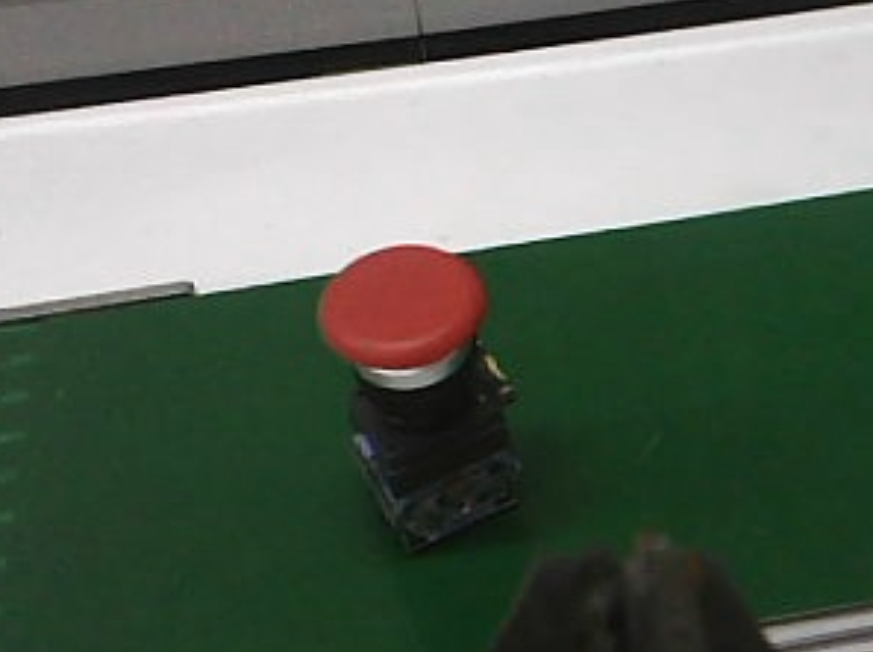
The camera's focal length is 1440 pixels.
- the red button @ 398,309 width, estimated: 3.8 cm
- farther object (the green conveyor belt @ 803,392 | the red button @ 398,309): the green conveyor belt
